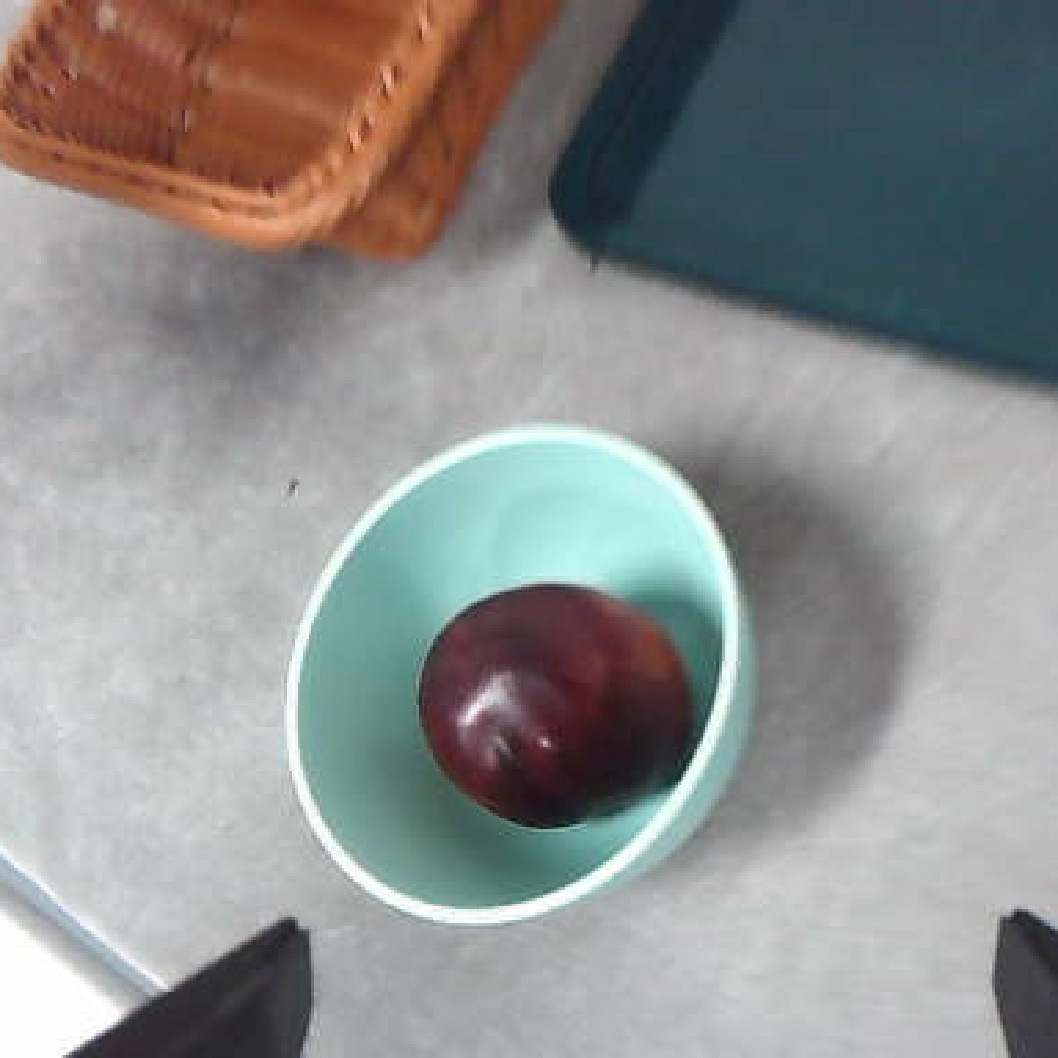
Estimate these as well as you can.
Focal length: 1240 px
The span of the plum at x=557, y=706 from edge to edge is 6.4 cm.
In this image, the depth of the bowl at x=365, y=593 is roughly 31.8 cm.
